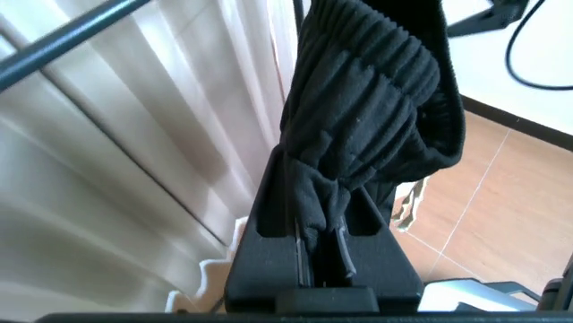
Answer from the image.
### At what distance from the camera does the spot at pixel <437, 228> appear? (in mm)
1327

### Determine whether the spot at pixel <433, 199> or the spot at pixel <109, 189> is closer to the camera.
spot at pixel <109, 189>

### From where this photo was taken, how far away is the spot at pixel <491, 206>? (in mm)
1343

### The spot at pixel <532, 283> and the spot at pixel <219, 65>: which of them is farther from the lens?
spot at pixel <532, 283>

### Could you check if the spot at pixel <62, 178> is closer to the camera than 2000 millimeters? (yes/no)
Yes

